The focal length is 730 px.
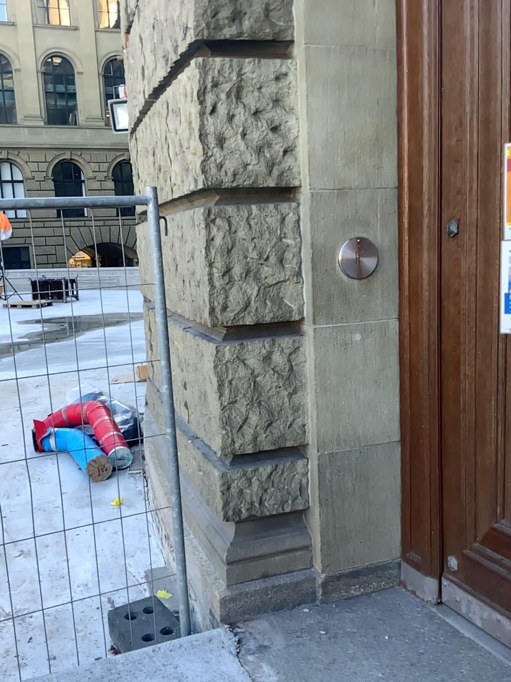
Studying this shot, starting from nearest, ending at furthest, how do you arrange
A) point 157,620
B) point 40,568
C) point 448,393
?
1. point 448,393
2. point 157,620
3. point 40,568

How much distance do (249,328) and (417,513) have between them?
3.36ft

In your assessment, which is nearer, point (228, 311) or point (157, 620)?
point (228, 311)

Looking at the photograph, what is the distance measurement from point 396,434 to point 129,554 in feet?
6.65

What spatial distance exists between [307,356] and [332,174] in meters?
0.69

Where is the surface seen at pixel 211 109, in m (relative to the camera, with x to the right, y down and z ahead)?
(-0.16, -0.84, 2.65)

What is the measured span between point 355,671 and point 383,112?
203 centimetres

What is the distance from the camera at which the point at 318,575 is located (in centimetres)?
295

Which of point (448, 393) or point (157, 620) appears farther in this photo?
point (157, 620)

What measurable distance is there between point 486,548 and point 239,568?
0.97m

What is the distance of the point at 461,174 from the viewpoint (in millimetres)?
2524

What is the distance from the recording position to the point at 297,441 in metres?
2.86

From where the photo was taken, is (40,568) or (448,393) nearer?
(448,393)

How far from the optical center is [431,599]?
2.86 m

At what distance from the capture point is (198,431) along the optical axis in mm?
2867

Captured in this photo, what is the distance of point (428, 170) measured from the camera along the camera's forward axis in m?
2.67

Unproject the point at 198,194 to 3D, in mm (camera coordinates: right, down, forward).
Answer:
(-216, -550, 2742)

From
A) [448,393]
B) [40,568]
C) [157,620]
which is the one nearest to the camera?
[448,393]

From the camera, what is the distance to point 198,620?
2.99 metres

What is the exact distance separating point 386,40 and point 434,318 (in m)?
1.06

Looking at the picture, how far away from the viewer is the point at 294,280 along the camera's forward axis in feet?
9.16

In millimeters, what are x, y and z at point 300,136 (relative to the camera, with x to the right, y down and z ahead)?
(168, -756, 2698)

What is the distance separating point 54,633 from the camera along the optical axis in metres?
3.34
